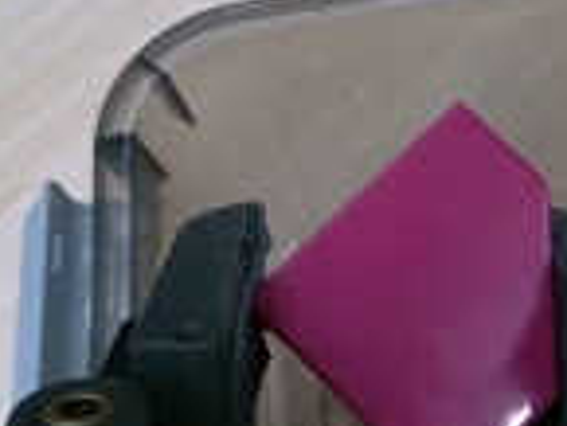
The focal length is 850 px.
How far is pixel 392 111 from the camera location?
9.74 inches

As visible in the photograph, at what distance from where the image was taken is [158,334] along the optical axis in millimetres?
79

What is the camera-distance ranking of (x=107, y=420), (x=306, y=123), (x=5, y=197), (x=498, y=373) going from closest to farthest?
(x=107, y=420) → (x=498, y=373) → (x=306, y=123) → (x=5, y=197)

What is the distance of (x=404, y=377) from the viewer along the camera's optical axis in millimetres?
93

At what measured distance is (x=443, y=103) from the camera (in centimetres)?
24.5

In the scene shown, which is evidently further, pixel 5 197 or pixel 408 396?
pixel 5 197

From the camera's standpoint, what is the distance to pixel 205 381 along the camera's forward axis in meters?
0.077

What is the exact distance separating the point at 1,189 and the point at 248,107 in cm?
16.8

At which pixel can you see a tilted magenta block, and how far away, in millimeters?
[424,302], 95 millimeters

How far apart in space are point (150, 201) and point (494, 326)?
0.438 feet

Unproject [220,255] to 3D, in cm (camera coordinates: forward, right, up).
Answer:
(9.5, -0.7, -0.5)

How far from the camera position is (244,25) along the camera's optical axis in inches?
8.43

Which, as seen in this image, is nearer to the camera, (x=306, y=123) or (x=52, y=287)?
(x=52, y=287)

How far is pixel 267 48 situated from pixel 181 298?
143 millimetres

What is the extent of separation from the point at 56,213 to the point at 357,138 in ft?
0.303

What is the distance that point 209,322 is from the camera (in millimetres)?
81

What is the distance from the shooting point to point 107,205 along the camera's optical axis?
0.204 metres

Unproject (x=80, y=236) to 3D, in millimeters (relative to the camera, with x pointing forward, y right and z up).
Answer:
(222, -52, -6)
